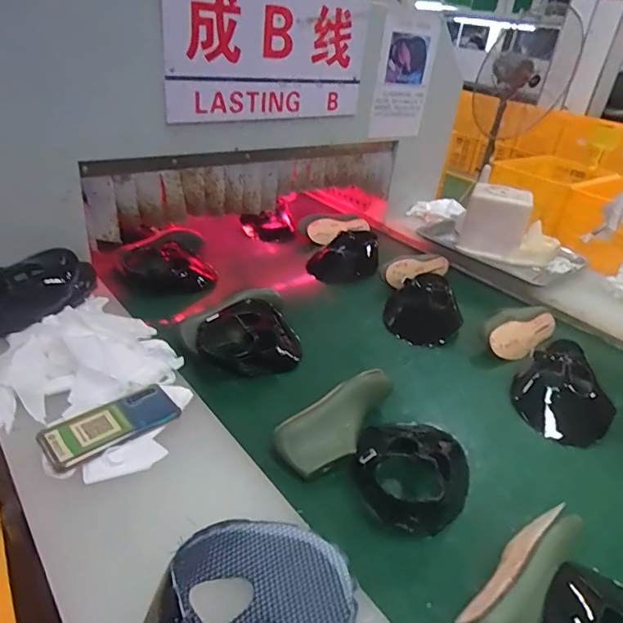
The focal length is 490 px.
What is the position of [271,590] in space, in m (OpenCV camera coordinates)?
(-0.040, 0.275, 0.480)

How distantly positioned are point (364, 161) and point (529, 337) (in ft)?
2.13

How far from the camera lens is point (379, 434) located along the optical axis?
0.69 metres

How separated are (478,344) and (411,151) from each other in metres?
0.69

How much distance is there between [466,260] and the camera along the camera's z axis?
130.5 centimetres

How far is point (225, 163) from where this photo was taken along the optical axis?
3.668 ft

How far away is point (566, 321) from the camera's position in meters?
1.11

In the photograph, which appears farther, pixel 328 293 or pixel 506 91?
pixel 506 91

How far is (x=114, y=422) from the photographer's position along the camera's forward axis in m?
0.63

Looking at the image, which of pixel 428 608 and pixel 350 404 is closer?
pixel 428 608

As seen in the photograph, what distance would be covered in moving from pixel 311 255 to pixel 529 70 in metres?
1.91

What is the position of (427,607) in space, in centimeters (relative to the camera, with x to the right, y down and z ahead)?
(12.8, 32.6, 53.7)

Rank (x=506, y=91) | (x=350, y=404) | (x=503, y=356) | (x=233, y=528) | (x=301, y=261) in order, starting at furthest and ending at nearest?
(x=506, y=91), (x=301, y=261), (x=503, y=356), (x=350, y=404), (x=233, y=528)

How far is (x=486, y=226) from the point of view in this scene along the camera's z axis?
4.119ft

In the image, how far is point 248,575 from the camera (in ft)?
1.59

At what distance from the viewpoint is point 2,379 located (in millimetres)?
680

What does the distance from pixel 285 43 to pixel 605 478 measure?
0.98 metres

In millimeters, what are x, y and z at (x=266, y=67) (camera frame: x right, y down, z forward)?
(-95, -512, 1021)

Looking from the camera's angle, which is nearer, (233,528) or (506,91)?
(233,528)

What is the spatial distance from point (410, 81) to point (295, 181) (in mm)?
400

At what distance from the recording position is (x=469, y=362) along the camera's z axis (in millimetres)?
959

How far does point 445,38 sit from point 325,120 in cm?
38.9

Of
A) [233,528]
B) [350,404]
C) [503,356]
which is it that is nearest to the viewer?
[233,528]
